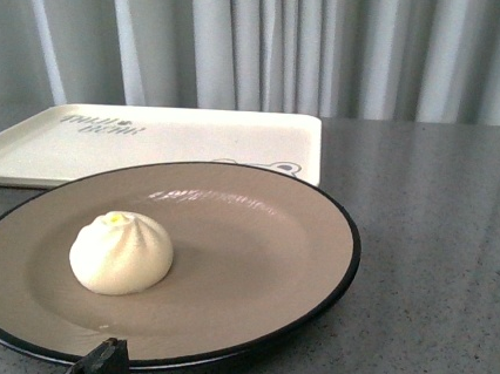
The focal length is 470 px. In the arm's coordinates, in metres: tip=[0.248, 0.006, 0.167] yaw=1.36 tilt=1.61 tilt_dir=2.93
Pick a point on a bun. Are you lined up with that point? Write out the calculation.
Bun: at (120, 253)
Where the gripper would land, going straight down: below the picture
Error right in the picture ~ -0.091 m
Error up in the picture ~ 0.143 m
Picture right, in the arm's axes = (cos(yaw), sin(yaw)) = (cos(1.36), sin(1.36)) = (0.209, 0.978)
Picture up, in the arm's axes = (-sin(yaw), cos(yaw)) = (-0.978, 0.209)
Move = error right * picture right + error up * picture up = -0.091 * (0.209, 0.978) + 0.143 * (-0.978, 0.209) = (-0.159, -0.059) m
Goal = tip + move = (0.248, 0.006) + (-0.159, -0.059) = (0.089, -0.053) m
Length of the move = sqrt((-0.159)**2 + (-0.059)**2) = 0.170 m
Lined up (within 0.02 m)? 0.170 >= 0.02, so no
